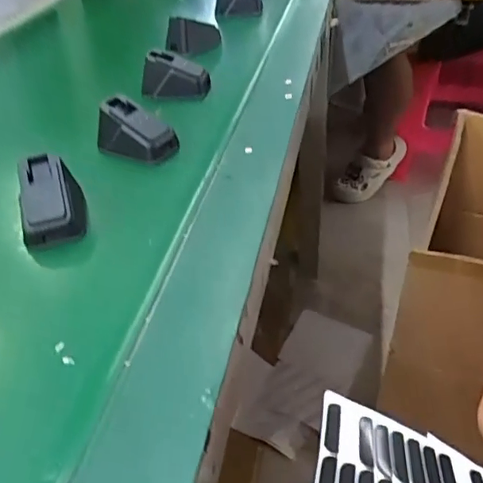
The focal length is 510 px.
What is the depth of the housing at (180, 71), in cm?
54.4
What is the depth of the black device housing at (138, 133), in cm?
44.8
